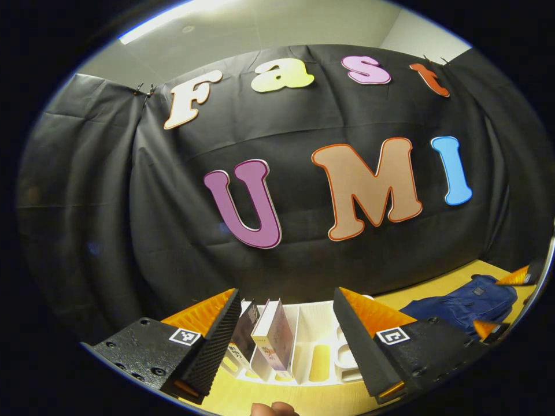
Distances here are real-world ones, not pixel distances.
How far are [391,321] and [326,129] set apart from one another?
1.886ft

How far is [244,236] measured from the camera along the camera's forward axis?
0.610m

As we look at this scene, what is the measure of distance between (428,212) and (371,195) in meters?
0.234

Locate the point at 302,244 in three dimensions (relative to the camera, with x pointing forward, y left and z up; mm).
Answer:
(557, -75, -129)

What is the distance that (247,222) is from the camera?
0.600 metres

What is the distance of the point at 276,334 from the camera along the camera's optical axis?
0.267 m

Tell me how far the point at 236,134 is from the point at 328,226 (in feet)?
1.544

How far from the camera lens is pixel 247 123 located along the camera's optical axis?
0.585 meters

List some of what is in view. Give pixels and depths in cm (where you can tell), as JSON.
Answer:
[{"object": "blue schoolbag", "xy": [465, 307]}, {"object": "white bookshelf", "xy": [316, 347], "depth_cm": 35.3}]

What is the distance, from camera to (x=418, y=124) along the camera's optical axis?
0.436 m

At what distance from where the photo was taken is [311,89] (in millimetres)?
533

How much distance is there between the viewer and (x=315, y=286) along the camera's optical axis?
0.562 metres

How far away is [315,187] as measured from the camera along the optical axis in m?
0.527

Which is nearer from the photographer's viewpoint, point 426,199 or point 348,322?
point 348,322

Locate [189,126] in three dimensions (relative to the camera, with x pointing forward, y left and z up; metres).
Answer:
(0.650, 0.374, 0.389)

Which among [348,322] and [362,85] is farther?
[362,85]

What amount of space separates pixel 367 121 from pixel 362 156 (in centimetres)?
14.9
